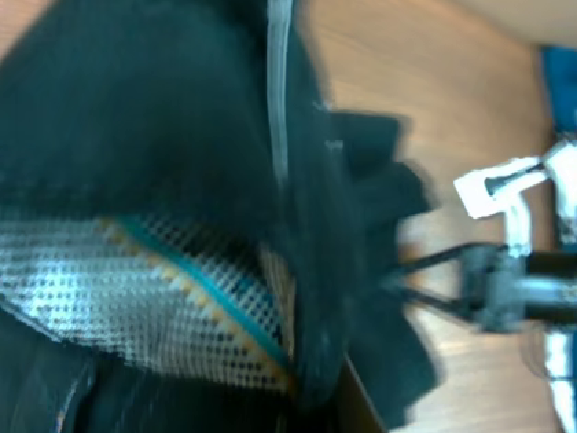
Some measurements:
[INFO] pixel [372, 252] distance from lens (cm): 38.2
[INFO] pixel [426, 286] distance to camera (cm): 41.8
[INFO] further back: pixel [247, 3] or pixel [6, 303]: pixel [247, 3]
